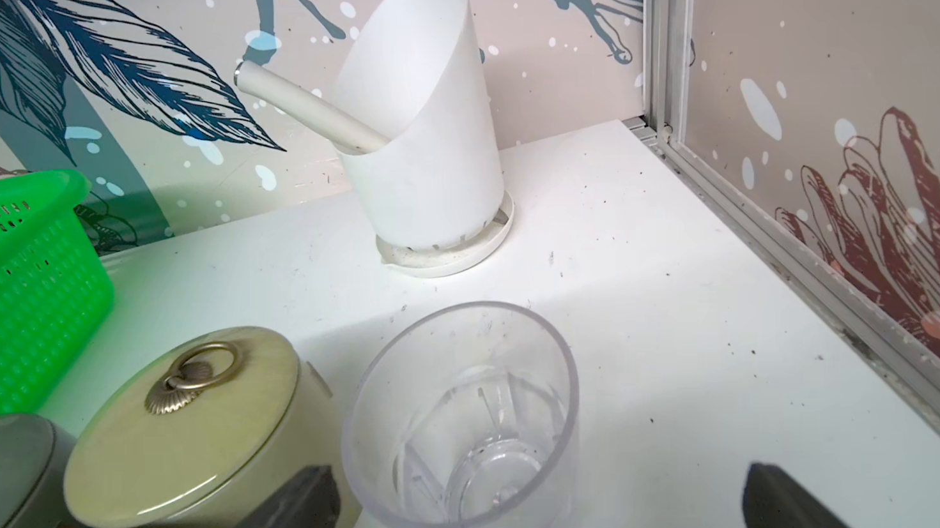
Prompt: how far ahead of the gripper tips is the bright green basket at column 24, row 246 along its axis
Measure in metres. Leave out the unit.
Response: 0.184

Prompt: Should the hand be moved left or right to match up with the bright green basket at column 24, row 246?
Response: left

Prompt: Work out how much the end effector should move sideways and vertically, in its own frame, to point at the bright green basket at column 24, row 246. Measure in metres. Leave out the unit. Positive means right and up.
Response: -0.336, -0.041

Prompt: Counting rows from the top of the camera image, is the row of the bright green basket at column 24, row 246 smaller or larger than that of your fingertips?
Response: smaller

